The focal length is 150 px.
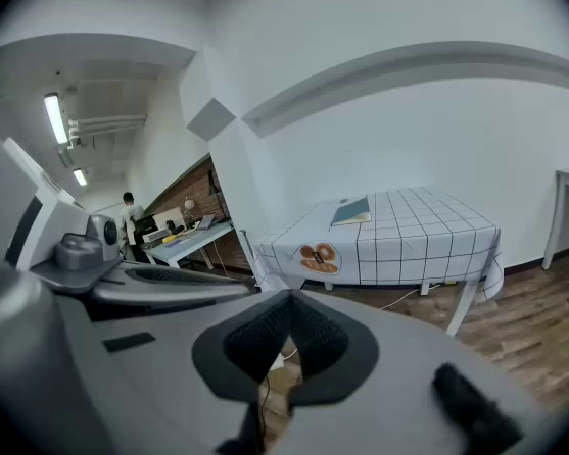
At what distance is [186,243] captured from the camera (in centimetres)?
112.0

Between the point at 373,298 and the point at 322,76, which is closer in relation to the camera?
the point at 322,76

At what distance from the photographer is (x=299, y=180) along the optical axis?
1.044 meters

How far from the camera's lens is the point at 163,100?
4.361 ft

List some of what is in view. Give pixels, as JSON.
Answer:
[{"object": "person", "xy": [129, 216]}, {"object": "notebook", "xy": [352, 210]}]

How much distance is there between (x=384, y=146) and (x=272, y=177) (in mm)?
793

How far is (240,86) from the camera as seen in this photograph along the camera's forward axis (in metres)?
0.792

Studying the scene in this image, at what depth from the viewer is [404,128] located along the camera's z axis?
1.984 ft

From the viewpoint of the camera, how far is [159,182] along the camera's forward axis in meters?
2.040

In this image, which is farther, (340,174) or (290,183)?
(290,183)

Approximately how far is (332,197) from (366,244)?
0.649 metres

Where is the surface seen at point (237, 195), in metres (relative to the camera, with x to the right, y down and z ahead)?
(-0.362, -0.244, 1.141)

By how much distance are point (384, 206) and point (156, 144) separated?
2.847 m

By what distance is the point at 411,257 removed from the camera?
1.097 ft

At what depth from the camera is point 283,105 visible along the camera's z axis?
2.844 ft

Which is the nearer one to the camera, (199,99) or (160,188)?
(199,99)

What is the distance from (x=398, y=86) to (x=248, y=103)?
919 millimetres

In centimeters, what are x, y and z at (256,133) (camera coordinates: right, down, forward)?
(-21.0, -70.2, 102.0)
